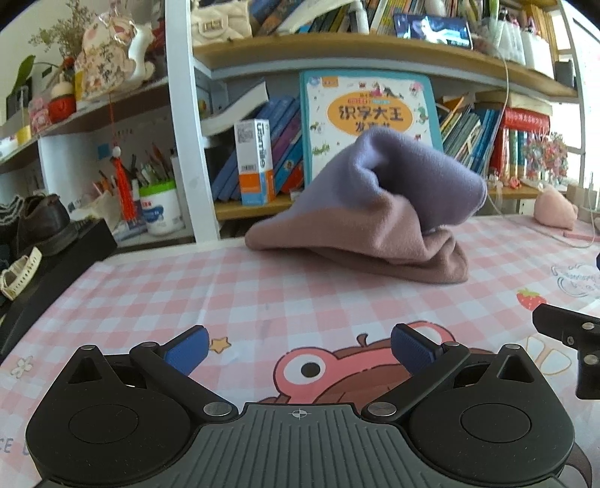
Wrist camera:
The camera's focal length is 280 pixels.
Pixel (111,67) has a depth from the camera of 311 mm.
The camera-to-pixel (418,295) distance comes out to 256 mm.
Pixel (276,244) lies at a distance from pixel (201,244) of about 169 mm.
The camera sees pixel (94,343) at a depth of 220 mm.
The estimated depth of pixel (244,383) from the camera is 180 mm.
